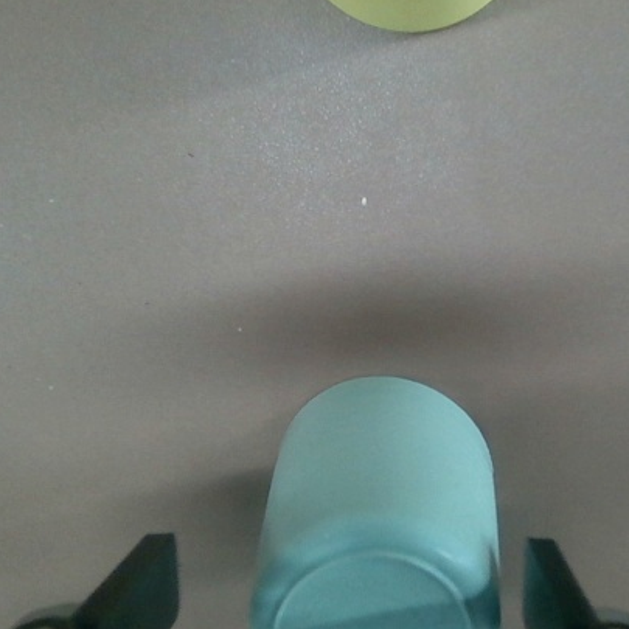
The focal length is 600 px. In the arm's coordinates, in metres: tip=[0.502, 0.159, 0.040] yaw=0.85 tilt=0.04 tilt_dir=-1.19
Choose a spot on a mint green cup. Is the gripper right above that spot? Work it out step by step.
Mint green cup: pixel (379, 549)
Where the gripper would land: (357, 553)
Gap right in the image ≈ 0.007 m
Gap up in the image ≈ 0.021 m
Image right, in the arm's axes = (cos(yaw), sin(yaw)) = (cos(0.85), sin(0.85)) = (0.660, 0.751)
Image up, in the arm's axes = (-sin(yaw), cos(yaw)) = (-0.751, 0.660)
Move = gap right × image right + gap up × image up = 0.007 × (0.660, 0.751) + 0.021 × (-0.751, 0.660) = (-0.011, 0.019) m
Goal = tip + move = (0.502, 0.159) + (-0.011, 0.019) = (0.491, 0.178) m
Length of the move = √((-0.011)² + 0.019²) = 0.022 m
Lined up (within 0.02 m)? 0.022 ≥ 0.02, so no
